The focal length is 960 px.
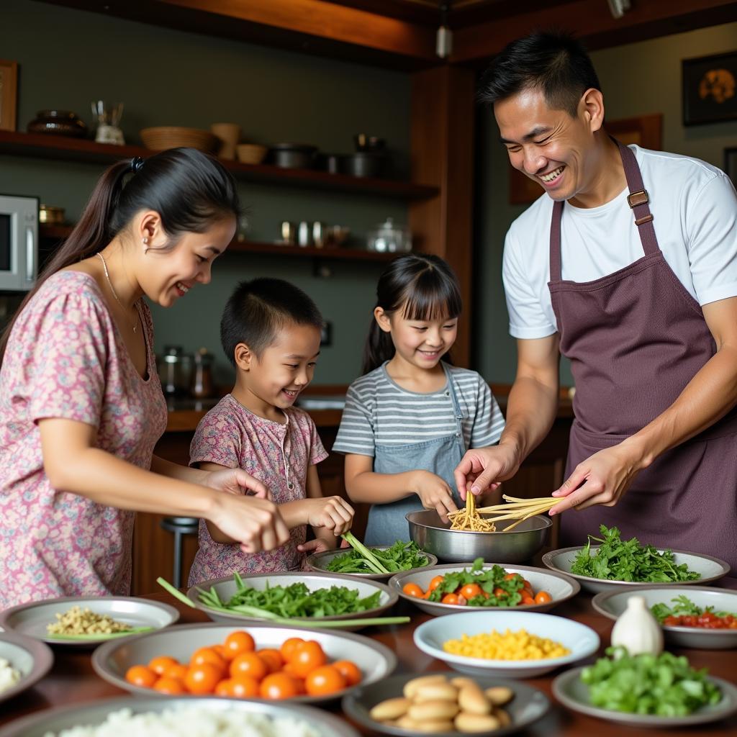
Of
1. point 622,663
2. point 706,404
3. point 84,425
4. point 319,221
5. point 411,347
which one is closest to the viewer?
point 622,663

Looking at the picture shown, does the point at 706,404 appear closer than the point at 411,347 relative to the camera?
Yes

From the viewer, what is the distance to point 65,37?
14.9 ft

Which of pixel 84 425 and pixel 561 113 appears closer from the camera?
pixel 84 425

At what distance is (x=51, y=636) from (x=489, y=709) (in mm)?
655

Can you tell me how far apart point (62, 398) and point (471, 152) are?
447cm

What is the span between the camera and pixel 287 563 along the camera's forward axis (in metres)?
2.28

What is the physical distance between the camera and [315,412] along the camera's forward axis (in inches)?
161

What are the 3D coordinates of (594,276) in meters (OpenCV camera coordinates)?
(0.55, -0.22, 2.32)

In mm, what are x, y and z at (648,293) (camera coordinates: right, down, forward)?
(649, -174, 2211)

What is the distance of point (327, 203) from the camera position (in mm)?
5477

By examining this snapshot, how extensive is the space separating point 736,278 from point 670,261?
155 millimetres

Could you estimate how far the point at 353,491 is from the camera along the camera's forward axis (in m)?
2.56

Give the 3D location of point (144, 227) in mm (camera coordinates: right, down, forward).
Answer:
(-395, -248, 1685)

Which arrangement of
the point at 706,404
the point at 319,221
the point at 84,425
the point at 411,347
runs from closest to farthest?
the point at 84,425 → the point at 706,404 → the point at 411,347 → the point at 319,221

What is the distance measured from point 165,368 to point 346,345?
47.7 inches

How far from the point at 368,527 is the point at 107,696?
147cm

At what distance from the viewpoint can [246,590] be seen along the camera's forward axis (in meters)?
1.56

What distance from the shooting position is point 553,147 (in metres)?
2.12

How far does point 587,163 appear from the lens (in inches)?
86.4

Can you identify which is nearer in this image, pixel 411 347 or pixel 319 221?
pixel 411 347

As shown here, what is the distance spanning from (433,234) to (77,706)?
4732 millimetres

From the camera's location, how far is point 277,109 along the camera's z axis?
5258 mm
